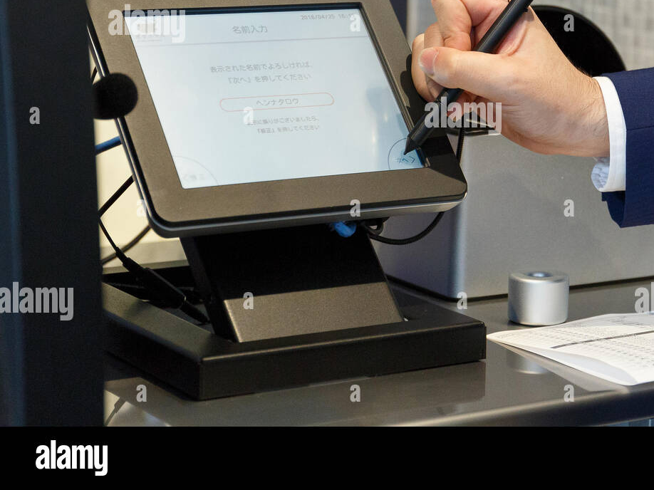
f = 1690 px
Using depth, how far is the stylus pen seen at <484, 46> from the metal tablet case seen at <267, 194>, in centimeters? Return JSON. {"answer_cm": 19.6}
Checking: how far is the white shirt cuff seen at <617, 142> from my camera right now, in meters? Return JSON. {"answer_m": 1.085}
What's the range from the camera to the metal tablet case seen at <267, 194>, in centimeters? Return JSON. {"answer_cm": 97.5}
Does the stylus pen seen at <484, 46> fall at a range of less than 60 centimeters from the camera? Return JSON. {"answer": false}
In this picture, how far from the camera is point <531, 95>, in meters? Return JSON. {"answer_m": 1.066}
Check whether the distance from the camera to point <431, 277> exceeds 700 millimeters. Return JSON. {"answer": true}
